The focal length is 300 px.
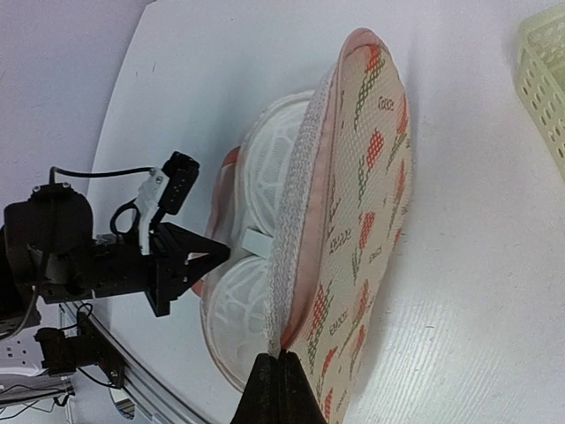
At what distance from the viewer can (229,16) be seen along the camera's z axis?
0.40 m

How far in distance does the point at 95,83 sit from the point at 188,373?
0.60 meters

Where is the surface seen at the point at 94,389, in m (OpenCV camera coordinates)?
(-0.414, 0.404, 0.526)

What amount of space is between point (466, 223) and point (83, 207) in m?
0.30

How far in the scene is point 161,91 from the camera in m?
0.46

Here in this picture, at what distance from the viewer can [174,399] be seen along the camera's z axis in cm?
38.5

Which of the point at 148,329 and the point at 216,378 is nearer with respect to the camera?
the point at 216,378

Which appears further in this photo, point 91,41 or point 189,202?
point 91,41

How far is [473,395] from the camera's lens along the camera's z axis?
19.9 cm

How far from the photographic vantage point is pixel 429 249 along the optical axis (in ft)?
0.78

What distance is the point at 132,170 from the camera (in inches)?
18.66

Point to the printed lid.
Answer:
(371, 203)

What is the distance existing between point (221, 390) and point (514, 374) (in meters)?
0.34

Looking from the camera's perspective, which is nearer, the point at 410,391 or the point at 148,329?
the point at 410,391

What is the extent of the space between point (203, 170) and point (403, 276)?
27.2cm

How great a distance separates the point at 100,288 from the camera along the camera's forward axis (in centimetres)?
23.3

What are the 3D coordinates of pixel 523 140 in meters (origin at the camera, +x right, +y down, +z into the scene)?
(0.214, -0.062, 0.198)

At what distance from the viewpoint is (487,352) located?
20.0cm
